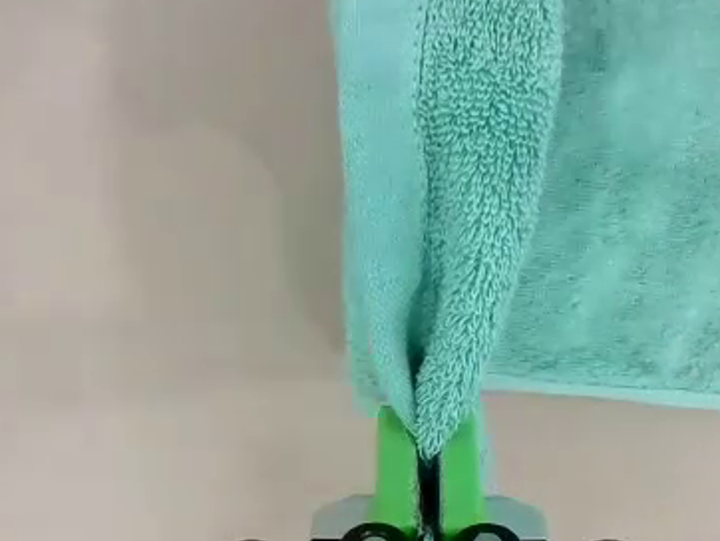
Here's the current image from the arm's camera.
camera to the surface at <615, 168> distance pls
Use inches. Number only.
9.2
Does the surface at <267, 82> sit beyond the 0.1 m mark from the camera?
Yep
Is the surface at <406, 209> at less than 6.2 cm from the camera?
Nope
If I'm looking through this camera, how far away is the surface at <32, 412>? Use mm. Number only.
272
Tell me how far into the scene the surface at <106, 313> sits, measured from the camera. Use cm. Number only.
25.6
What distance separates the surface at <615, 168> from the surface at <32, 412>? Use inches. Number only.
9.6
